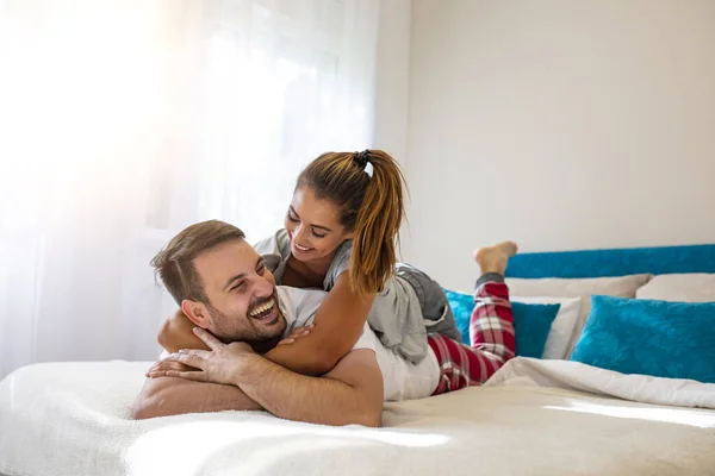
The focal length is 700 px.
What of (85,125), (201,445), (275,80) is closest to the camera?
(201,445)

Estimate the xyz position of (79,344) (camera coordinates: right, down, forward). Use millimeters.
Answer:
(-1088, 417, 2744)

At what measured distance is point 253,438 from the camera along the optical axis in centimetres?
110

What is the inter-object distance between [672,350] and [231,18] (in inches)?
93.7

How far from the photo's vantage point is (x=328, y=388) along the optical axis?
1.39 meters

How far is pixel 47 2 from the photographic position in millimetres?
2629

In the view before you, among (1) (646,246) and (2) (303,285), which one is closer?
(2) (303,285)

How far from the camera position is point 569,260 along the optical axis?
329 centimetres

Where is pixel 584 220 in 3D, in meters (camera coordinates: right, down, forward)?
(1.10, -0.08, 3.41)

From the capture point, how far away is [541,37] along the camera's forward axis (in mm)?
3670

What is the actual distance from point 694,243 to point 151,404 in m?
2.51

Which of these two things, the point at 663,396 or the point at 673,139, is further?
the point at 673,139

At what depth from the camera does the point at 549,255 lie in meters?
3.38

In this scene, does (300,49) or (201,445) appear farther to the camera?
(300,49)

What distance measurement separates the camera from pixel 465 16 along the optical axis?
4020 mm

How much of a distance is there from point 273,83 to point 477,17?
1273 millimetres

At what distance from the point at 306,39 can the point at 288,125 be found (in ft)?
1.56

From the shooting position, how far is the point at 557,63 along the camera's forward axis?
11.8 ft

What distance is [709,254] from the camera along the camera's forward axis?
290 centimetres

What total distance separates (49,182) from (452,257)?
2.12 meters

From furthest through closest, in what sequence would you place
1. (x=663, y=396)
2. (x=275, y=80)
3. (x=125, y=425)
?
(x=275, y=80) → (x=663, y=396) → (x=125, y=425)

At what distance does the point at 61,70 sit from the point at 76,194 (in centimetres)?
47

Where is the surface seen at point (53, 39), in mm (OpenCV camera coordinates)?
(-1150, -750, 2652)
